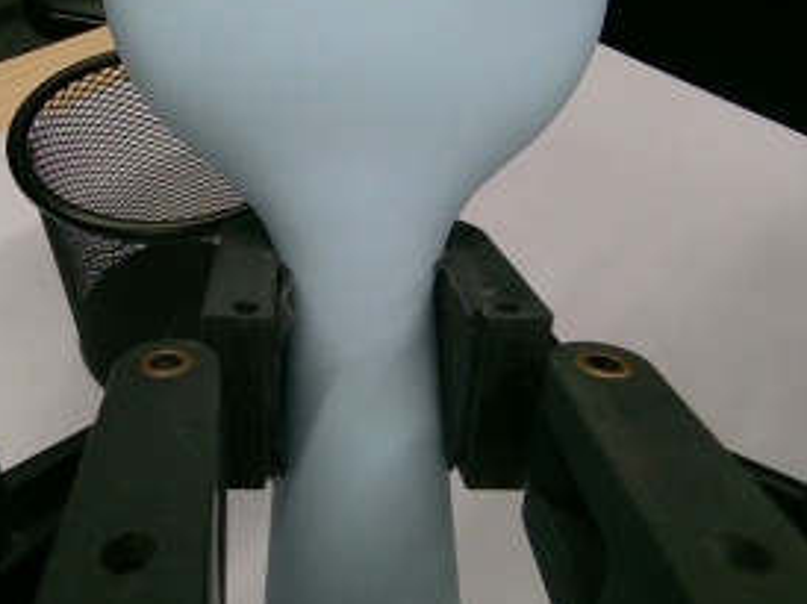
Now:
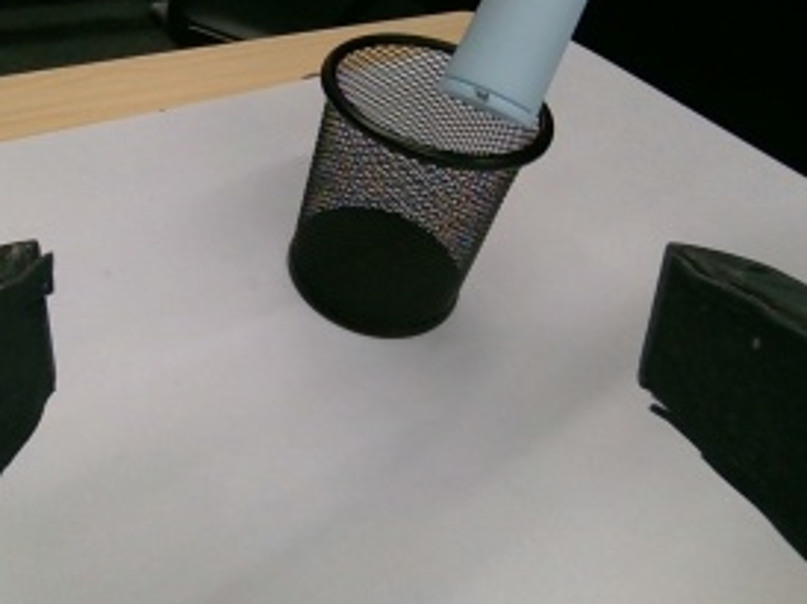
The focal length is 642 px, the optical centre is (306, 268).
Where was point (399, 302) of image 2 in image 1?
hidden
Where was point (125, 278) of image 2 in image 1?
out of view
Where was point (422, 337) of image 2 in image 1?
hidden
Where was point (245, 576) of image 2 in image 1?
out of view
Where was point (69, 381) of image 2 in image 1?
out of view
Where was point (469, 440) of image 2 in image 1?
hidden
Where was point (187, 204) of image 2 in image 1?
out of view
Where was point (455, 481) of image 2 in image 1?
hidden
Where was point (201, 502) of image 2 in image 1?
out of view
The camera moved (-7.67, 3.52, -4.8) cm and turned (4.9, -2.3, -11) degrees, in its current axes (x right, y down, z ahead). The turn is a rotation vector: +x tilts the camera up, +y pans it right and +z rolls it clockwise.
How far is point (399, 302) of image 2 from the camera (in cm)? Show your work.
Same point in image 1: hidden, so can't triangulate
Estimated depth ≈ 26.9 cm
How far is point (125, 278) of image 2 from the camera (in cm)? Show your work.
Same point in image 1: out of view, so can't triangulate
Estimated depth ≈ 28.0 cm
